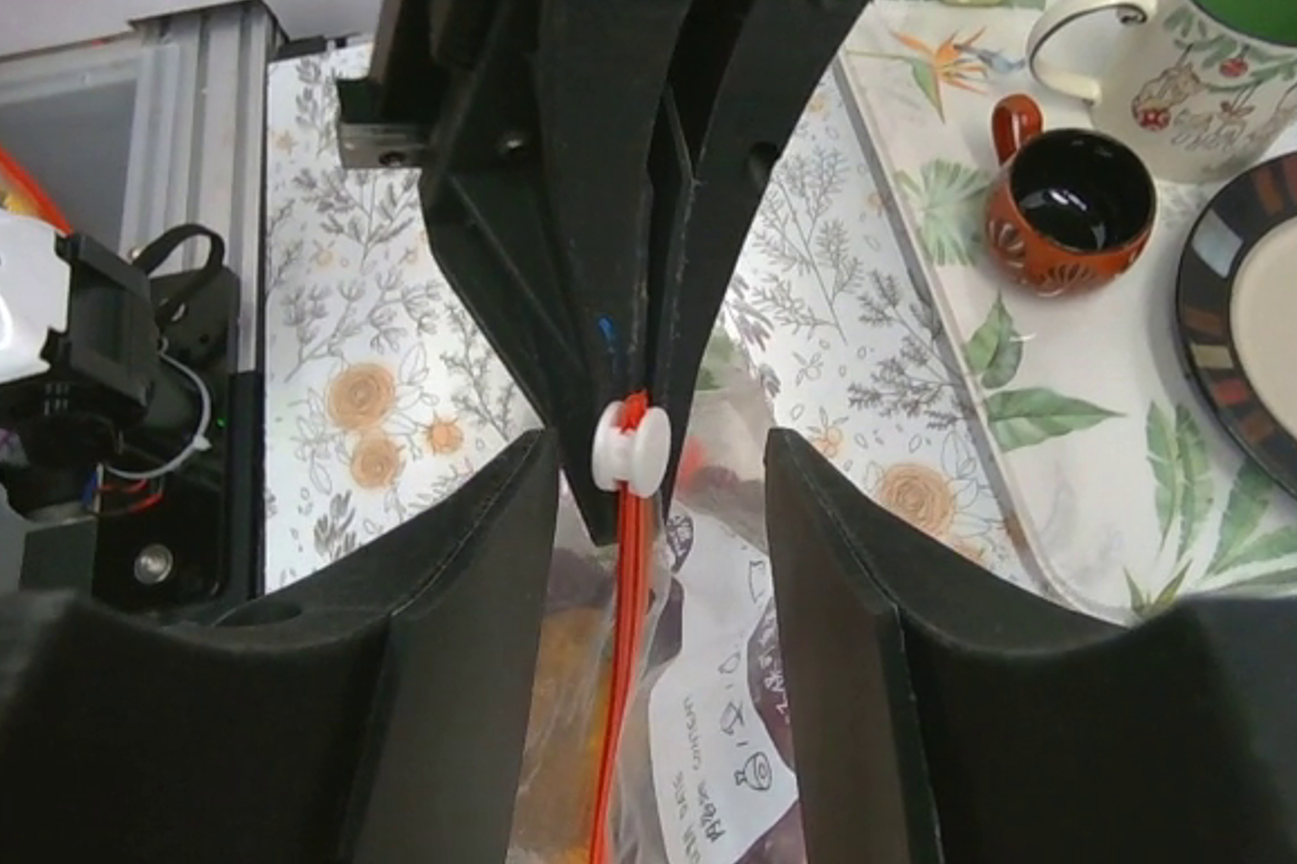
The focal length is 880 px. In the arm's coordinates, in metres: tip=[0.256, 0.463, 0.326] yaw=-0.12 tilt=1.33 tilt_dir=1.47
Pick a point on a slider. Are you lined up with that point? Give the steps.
Slider: at (631, 445)
Spot straight below the gripper: (665, 479)
Gap right in the picture ~ -0.006 m
Gap up in the picture ~ 0.004 m
Picture right, in the arm's axes = (cos(yaw), sin(yaw)) = (cos(-0.12), sin(-0.12)) = (0.993, -0.120)
Picture up, in the arm's axes = (-sin(yaw), cos(yaw)) = (0.120, 0.993)
Move = gap right * picture right + gap up * picture up = -0.006 * (0.993, -0.120) + 0.004 * (0.120, 0.993) = (-0.005, 0.005) m
Goal = tip + move = (0.256, 0.463) + (-0.005, 0.005) = (0.251, 0.468) m
Distance to move = sqrt((-0.005)**2 + 0.005**2) = 0.007 m
Lined up (within 0.02 m)? 0.007 < 0.02, so yes
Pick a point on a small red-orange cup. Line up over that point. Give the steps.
Small red-orange cup: at (1073, 205)
Spot straight below the gripper: (665, 479)
Gap right in the picture ~ 0.201 m
Gap up in the picture ~ 0.227 m
Picture right, in the arm's axes = (cos(yaw), sin(yaw)) = (cos(-0.12), sin(-0.12)) = (0.993, -0.120)
Picture up, in the arm's axes = (-sin(yaw), cos(yaw)) = (0.120, 0.993)
Move = gap right * picture right + gap up * picture up = 0.201 * (0.993, -0.120) + 0.227 * (0.120, 0.993) = (0.227, 0.201) m
Goal = tip + move = (0.256, 0.463) + (0.227, 0.201) = (0.483, 0.664) m
Distance to move = sqrt(0.227**2 + 0.201**2) = 0.303 m
Already lined up (within 0.02 m)? 0.303 >= 0.02, so no
